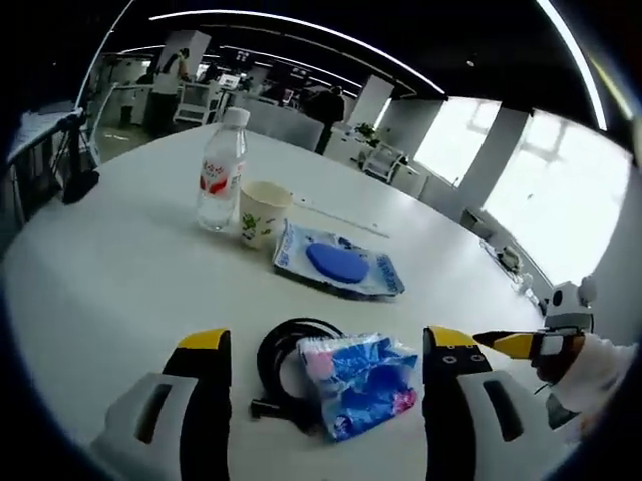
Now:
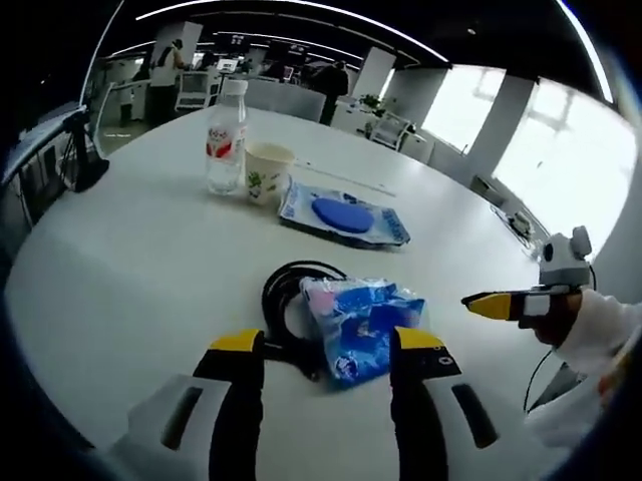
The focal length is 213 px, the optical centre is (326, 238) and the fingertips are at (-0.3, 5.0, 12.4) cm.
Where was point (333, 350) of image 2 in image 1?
[331, 413]
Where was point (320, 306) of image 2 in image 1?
[318, 370]
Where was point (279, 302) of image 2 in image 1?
[274, 358]
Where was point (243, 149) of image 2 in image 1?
[238, 187]
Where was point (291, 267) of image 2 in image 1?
[287, 324]
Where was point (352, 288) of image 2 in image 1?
[348, 345]
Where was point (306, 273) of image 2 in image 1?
[302, 330]
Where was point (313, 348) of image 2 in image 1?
[308, 405]
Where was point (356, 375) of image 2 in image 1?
[351, 430]
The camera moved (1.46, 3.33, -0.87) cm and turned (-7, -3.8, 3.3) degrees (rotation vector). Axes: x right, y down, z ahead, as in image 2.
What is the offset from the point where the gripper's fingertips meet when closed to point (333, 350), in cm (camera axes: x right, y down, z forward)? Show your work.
Match in image 1: (331, 413)
Lens distortion: too large to triangulate
Estimated depth: about 14.8 cm
Right of the camera: about 0.5 cm
Down from the camera: about 8.7 cm
Offset = (right, down, depth) - fingertips = (0.5, 8.7, 14.8) - (-0.3, 5.0, 12.4) = (0.8, 3.7, 2.4) cm
Would closing now pinch that exact spot? no
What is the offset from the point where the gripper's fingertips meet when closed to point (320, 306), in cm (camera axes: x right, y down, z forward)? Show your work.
Match in image 1: (318, 370)
Lens distortion: too large to triangulate
Estimated depth: about 17.7 cm
Right of the camera: about -0.5 cm
Down from the camera: about 5.9 cm
Offset = (right, down, depth) - fingertips = (-0.5, 5.9, 17.7) - (-0.3, 5.0, 12.4) = (-0.2, 0.9, 5.3) cm
Would closing now pinch that exact spot? no
